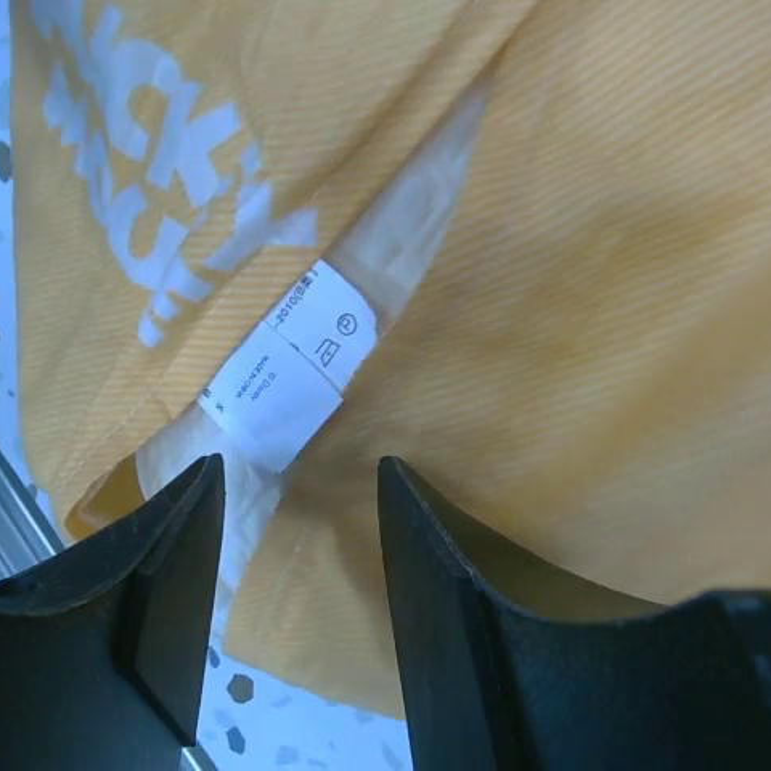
**Question:** fingers to the pinched orange cloth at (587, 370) how far
Tell me briefly.
**Answer:** approx 67 millimetres

